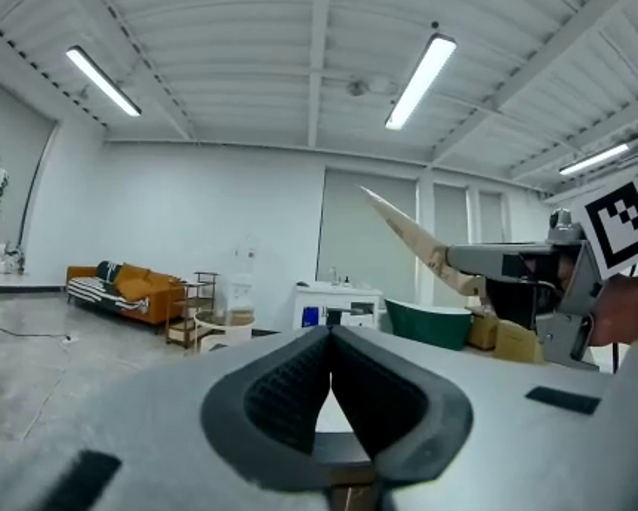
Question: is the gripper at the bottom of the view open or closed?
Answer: it looks closed, with the two dark fingertips meeting.

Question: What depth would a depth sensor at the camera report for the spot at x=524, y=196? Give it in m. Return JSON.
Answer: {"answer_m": 3.56}

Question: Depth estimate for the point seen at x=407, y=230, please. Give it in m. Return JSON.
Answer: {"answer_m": 0.27}

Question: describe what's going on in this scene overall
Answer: a gripper with dark fingers points out into a big white room with long ceiling lights and a concrete floor. along the back there's an orange-brown sofa with a striped throw, a small cart, a white cabinet and a dark green tub. on the right, another gripper-like device with a black and white marker seems to have a long pale pointed piece at its front.

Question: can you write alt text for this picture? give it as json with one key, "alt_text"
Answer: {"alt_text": "wide-angle wrist camera view of a bright white room with a sofa by the far wall, a green tub and a second gripper on the right"}

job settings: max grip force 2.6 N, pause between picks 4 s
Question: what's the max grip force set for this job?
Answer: 2.6 N

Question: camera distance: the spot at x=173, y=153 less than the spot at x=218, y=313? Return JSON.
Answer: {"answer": false}

